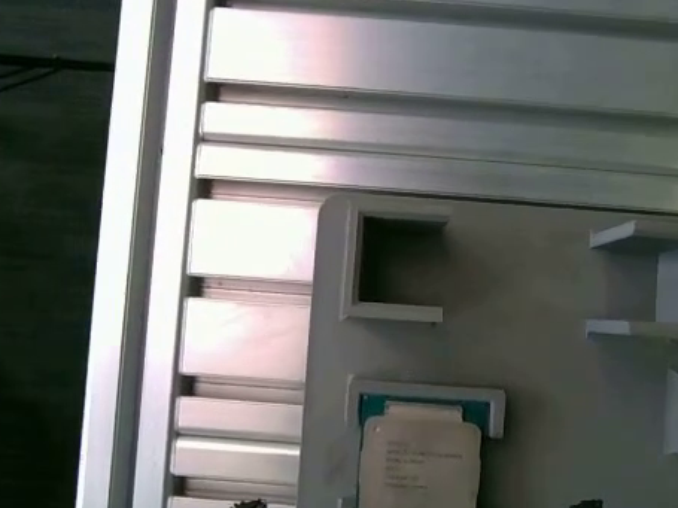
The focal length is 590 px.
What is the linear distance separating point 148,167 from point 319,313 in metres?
0.093

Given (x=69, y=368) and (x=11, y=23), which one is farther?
(x=11, y=23)

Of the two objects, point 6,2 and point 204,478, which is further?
point 6,2

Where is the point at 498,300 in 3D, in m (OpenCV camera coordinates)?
(0.062, 0.018, 0.227)

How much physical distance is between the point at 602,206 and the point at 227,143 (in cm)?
15.5

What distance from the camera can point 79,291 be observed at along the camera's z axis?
3.597ft

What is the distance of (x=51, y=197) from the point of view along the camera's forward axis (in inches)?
44.12

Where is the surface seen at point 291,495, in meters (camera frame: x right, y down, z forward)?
(-0.019, 0.096, 0.233)

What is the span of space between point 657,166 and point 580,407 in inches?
4.07

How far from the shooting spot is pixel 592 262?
0.226 meters

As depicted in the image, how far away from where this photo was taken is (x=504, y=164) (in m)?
0.238

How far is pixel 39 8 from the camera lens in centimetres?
116.6

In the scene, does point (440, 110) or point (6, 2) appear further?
point (6, 2)

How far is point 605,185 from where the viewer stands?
23.4cm

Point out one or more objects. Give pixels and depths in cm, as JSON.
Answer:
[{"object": "cpu", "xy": [417, 472], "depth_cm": 20.8}]

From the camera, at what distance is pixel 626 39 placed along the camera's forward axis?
0.239 metres

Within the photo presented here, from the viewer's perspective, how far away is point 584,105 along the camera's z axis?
238 mm

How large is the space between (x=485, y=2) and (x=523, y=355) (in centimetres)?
14.5
